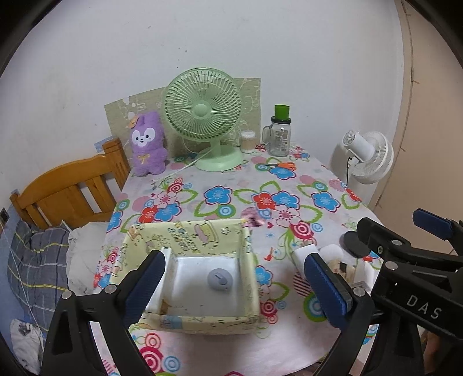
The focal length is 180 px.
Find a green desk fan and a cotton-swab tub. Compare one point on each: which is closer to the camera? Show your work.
Green desk fan: at (202, 116), depth ≈ 40.9 cm
Cotton-swab tub: at (248, 142), depth ≈ 63.6 cm
Depths: 40.9 < 63.6
Closer: green desk fan
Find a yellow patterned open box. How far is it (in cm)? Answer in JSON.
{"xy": [200, 234], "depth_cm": 27.9}
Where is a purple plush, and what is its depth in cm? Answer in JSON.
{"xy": [148, 145], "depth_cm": 52.4}
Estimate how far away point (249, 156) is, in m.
0.639
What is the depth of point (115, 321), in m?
0.046
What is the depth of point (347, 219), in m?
0.377
